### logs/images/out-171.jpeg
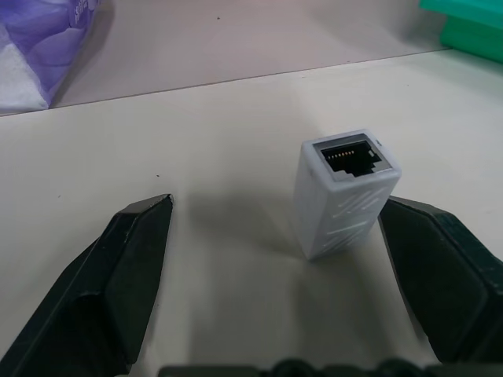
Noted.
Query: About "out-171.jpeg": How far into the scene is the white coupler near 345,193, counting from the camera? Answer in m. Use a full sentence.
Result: Relative to the camera, the white coupler near 345,193 sits at a depth of 0.075 m.
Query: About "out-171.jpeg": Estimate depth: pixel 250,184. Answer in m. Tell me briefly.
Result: The camera's distance to pixel 250,184 comes out to 0.113 m.
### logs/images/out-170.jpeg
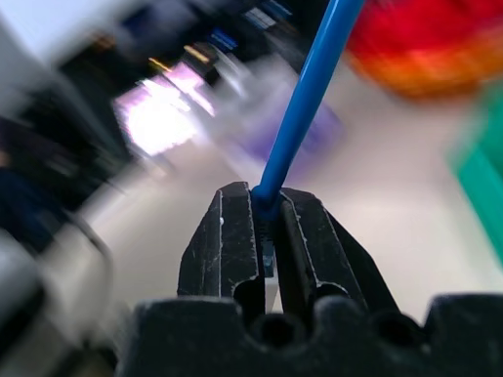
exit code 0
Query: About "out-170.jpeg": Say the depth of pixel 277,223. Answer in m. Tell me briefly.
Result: The distance from the camera to pixel 277,223 is 0.095 m.
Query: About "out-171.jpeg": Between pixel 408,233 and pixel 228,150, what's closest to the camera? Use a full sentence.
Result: Between pixel 408,233 and pixel 228,150, the lens is nearest to pixel 408,233.
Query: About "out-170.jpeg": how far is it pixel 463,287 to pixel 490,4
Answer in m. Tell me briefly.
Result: The straight-line distance between pixel 463,287 and pixel 490,4 is 0.287 m.
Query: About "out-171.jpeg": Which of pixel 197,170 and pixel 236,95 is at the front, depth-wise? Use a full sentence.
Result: Looking at pixel 197,170 and pixel 236,95, the camera sits closer to pixel 197,170.
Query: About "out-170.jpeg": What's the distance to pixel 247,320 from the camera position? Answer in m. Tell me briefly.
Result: The camera's distance to pixel 247,320 comes out to 0.067 m.
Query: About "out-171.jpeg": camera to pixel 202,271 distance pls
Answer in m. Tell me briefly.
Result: The distance between the lens and pixel 202,271 is 0.093 m.
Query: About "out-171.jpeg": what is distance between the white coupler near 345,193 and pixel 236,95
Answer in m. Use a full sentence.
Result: The segment joining the white coupler near 345,193 and pixel 236,95 has a length of 0.091 m.
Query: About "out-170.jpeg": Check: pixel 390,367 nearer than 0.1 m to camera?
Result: yes
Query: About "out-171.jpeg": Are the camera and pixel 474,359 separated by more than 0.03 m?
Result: yes
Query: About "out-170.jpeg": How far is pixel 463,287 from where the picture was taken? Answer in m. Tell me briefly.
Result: The range from the camera to pixel 463,287 is 0.261 m.
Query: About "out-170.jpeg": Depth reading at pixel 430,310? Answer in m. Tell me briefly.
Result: Pixel 430,310 appears at a camera distance of 0.064 m.
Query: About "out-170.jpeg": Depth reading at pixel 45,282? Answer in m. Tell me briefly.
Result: Pixel 45,282 appears at a camera distance of 0.154 m.
